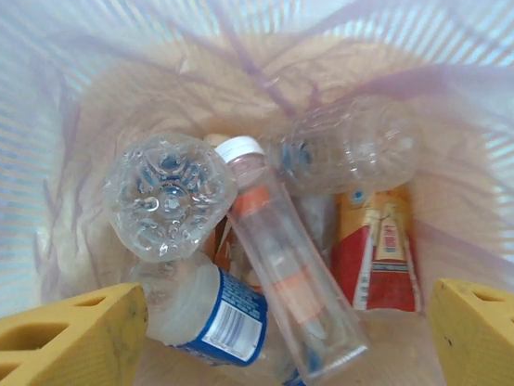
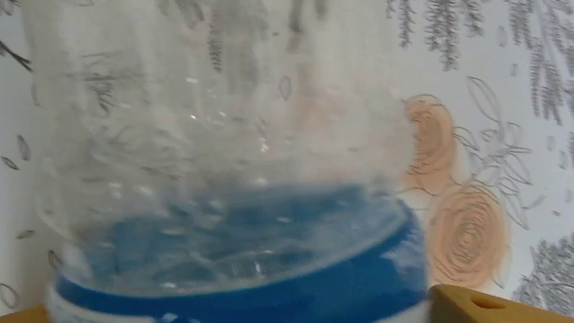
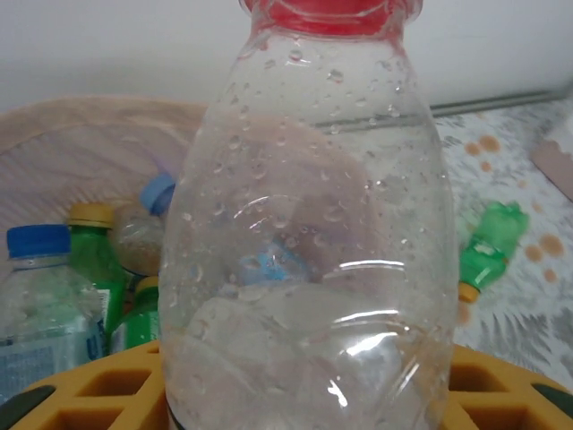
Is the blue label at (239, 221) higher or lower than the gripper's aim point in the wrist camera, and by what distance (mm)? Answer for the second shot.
18 mm up
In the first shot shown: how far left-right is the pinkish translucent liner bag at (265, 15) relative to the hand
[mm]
11 mm to the left
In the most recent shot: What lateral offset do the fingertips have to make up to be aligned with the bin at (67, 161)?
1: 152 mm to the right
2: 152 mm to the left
2
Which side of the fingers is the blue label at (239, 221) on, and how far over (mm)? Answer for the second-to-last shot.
8 mm to the left
